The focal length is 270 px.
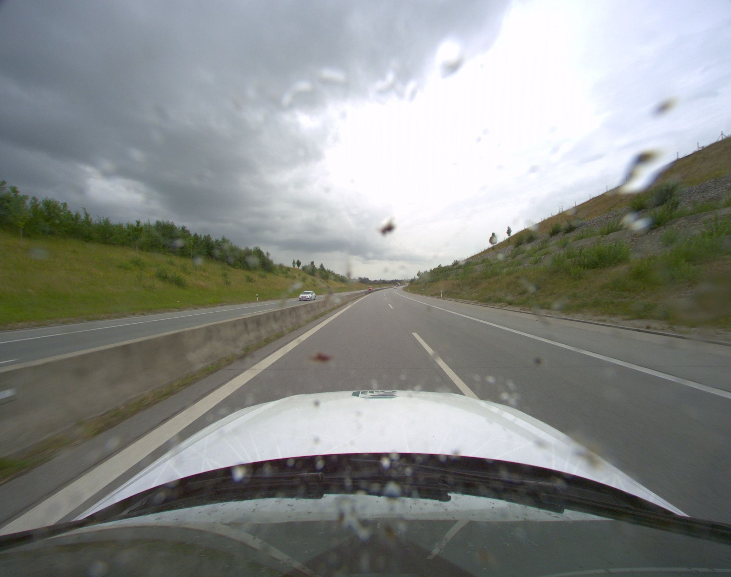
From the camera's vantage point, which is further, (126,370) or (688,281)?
(688,281)

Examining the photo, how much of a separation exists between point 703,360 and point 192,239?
54.4m

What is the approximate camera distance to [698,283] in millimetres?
10880

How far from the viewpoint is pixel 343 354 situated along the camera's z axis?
20.7 feet

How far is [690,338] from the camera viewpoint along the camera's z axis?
7859 mm

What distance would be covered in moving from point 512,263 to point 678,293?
27625mm

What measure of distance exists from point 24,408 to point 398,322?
35.2 feet

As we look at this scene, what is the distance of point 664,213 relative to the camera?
71.0 feet

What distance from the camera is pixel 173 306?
982 inches

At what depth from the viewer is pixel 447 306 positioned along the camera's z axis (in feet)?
72.8

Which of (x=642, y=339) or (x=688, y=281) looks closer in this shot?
(x=642, y=339)

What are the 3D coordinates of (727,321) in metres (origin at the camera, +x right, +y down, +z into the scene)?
(10.94, 1.04, 8.39)

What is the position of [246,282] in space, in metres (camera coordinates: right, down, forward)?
(-22.74, -0.80, 49.88)

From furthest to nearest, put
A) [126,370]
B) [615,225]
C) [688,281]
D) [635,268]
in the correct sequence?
[615,225] > [635,268] > [688,281] > [126,370]

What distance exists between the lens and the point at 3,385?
2568 millimetres

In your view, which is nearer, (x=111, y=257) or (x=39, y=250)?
(x=39, y=250)

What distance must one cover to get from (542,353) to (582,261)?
17657mm

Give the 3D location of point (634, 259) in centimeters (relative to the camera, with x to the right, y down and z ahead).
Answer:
(1511, -156, 1570)

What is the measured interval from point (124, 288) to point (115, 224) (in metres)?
21.7

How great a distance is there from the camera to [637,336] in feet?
27.3

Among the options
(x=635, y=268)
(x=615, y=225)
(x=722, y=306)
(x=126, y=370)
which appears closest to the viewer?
(x=126, y=370)

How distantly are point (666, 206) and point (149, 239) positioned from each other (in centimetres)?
6019

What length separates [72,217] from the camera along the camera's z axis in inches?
1219
